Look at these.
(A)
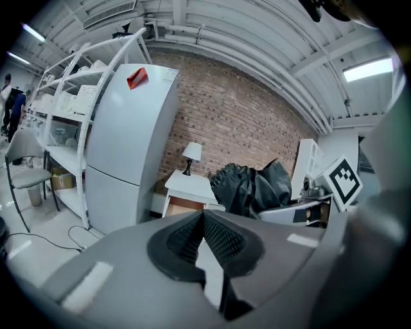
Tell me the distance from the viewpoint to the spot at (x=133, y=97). 48.1 cm
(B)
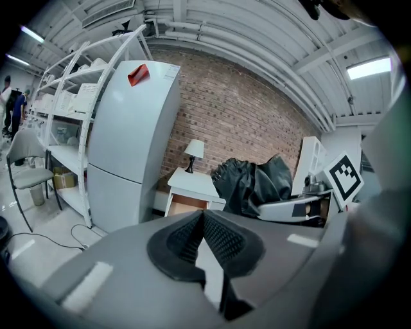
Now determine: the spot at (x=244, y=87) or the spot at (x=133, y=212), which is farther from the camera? the spot at (x=244, y=87)
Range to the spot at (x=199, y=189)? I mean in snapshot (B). 68.8 cm
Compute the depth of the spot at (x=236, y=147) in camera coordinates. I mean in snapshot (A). 129.6 cm
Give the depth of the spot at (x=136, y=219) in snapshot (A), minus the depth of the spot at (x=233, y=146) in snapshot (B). -66.6 cm
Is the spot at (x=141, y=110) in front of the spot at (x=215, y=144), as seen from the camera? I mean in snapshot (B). yep
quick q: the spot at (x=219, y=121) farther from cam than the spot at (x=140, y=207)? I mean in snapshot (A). yep
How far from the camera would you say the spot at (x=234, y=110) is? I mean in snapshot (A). 123.7 cm
